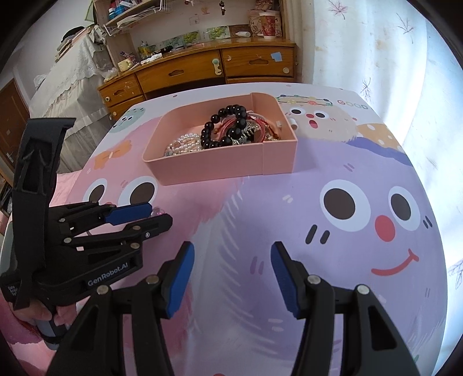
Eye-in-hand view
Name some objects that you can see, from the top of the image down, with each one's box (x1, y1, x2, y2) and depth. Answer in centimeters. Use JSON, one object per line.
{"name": "wooden desk", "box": [98, 38, 295, 120], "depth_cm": 63.5}
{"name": "pink plastic box", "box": [142, 93, 297, 185], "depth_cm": 18.2}
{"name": "black bead bracelet", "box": [201, 104, 247, 149], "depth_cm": 19.4}

